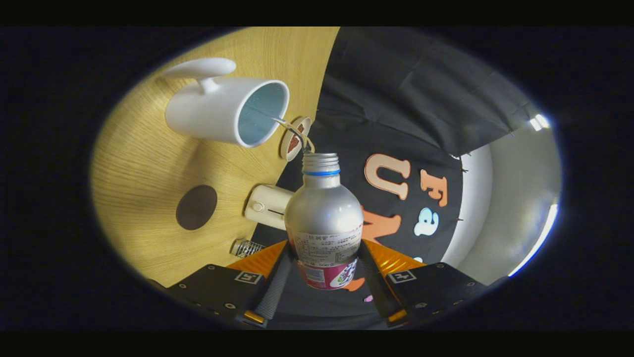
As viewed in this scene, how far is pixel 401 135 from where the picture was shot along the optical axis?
86.5 cm

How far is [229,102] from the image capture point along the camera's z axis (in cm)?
9.1

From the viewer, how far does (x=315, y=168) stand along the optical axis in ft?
0.356

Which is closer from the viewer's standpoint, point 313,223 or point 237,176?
point 313,223

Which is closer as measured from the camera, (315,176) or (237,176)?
(315,176)

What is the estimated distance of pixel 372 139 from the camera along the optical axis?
0.872m

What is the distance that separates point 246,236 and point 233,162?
41.3 centimetres

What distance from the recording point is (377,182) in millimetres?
836

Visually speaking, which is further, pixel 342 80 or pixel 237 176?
pixel 342 80

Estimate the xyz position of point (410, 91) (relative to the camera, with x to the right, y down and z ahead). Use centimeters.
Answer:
(44.0, -53.3, 59.1)

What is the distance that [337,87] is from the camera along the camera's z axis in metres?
0.685

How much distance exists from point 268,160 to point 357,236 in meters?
0.426

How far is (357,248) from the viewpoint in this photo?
0.126 m

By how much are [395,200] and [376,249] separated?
2.596 ft

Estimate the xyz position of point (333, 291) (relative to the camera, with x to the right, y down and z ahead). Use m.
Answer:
(0.057, 0.643, 0.676)

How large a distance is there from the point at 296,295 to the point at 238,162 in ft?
2.645

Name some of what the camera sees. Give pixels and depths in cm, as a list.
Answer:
- white ceramic cup (218, 111): 9.2 cm
- silver aluminium juice bottle (324, 218): 10.4 cm
- round dark coaster (196, 207): 21.4 cm

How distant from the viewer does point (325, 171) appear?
109 mm
